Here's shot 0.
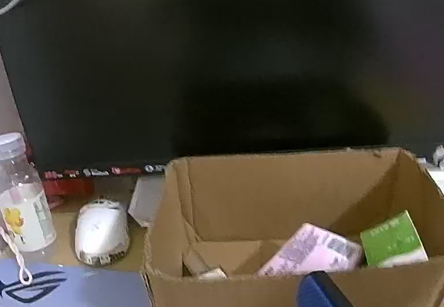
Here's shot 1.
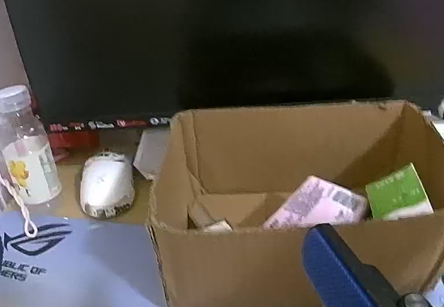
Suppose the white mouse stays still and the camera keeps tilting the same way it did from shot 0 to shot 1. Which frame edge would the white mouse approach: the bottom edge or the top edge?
the top edge

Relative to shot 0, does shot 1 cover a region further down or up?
down

